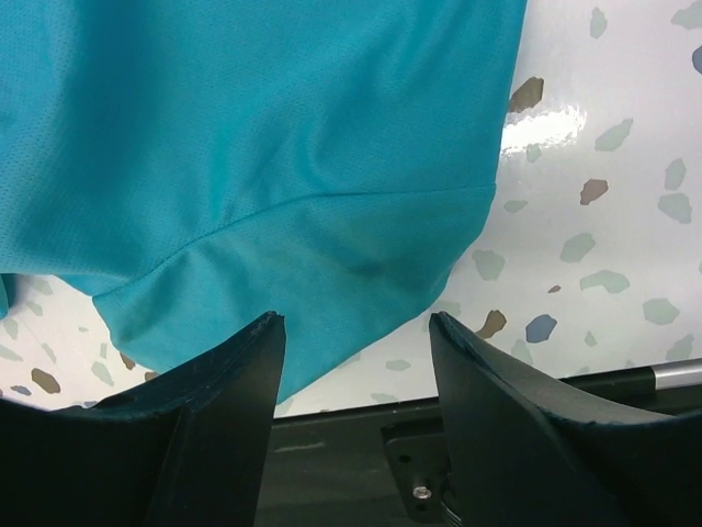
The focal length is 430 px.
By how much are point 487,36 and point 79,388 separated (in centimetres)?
26.8

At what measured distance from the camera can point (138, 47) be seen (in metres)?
0.149

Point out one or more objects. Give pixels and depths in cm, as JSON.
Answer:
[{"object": "sleeve", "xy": [328, 251], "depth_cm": 17.4}]

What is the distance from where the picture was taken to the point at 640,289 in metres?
0.177

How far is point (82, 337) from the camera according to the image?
0.225m

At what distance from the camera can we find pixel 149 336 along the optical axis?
0.202 meters

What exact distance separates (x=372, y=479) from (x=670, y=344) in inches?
6.50

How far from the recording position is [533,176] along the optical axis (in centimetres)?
16.1

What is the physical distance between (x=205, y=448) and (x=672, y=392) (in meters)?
0.214

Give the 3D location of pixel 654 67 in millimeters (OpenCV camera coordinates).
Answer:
(97, -67, 141)

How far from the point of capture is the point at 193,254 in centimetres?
17.8

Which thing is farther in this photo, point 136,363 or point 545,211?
point 136,363

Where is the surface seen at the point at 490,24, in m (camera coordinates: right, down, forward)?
(0.042, -0.078, 0.136)

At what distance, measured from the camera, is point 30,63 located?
0.154 metres

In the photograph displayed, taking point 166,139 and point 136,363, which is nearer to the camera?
point 166,139

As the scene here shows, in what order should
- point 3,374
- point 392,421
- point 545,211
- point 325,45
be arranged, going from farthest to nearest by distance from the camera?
point 3,374 → point 392,421 → point 545,211 → point 325,45

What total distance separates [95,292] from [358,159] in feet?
0.401

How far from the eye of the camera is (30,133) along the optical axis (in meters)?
0.139
